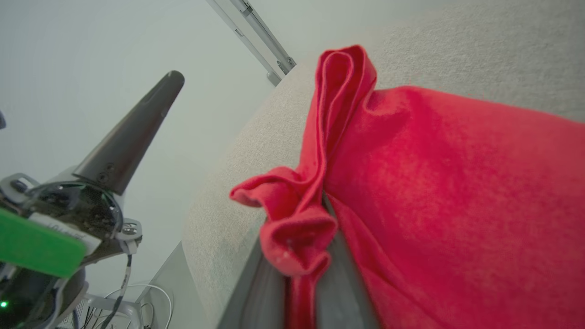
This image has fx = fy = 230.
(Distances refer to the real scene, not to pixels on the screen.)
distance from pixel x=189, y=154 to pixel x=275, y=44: 63.7 cm
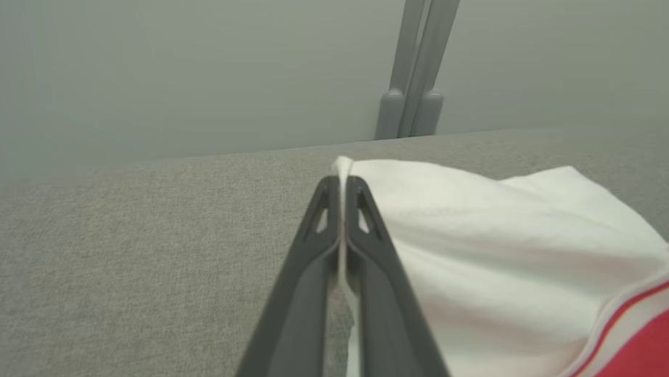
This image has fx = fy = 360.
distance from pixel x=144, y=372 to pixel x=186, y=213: 9.5 cm
